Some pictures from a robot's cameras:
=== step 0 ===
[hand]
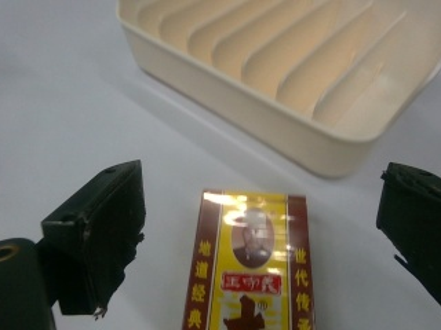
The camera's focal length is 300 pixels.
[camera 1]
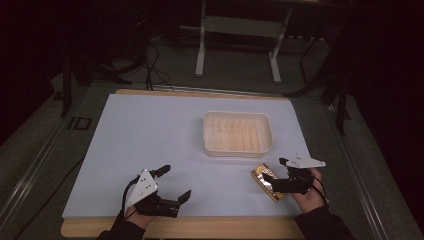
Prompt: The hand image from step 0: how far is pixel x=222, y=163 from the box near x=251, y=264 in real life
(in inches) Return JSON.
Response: {"estimate_in": 3}

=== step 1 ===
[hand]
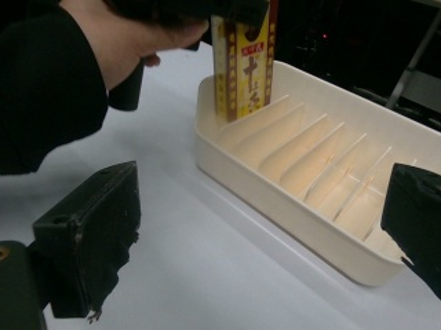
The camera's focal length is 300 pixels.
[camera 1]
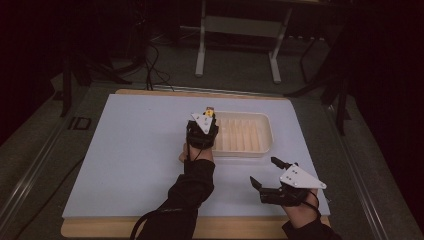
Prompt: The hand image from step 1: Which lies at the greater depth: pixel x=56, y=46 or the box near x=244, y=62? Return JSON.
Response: {"estimate": "box near x=244, y=62"}

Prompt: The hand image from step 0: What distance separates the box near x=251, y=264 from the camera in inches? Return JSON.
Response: {"estimate_in": 6}

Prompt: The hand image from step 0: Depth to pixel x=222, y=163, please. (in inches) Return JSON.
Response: {"estimate_in": 8}

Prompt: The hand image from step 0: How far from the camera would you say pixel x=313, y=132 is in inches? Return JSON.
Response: {"estimate_in": 7}

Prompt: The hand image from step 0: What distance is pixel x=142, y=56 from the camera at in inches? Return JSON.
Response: {"estimate_in": 10}

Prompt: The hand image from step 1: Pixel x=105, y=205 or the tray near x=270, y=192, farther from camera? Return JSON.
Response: {"estimate": "tray near x=270, y=192"}

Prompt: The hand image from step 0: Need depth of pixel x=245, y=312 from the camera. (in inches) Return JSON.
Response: {"estimate_in": 5}

